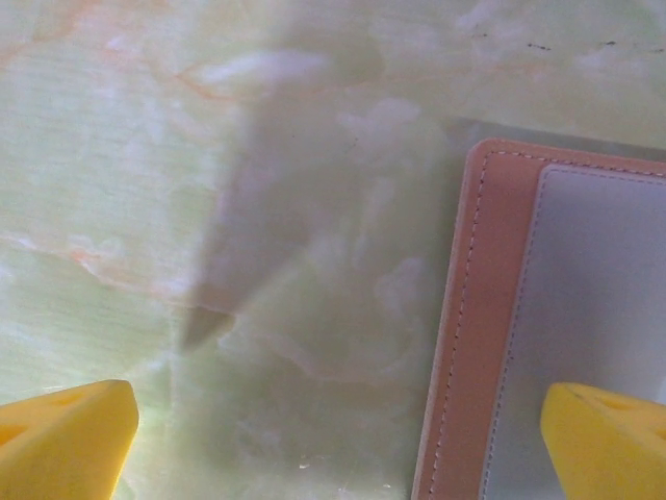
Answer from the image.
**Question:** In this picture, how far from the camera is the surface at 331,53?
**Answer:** Approx. 9.8 cm

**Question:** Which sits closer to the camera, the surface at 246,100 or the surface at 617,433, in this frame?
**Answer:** The surface at 617,433

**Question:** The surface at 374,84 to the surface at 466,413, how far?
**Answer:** Approx. 8.3 cm

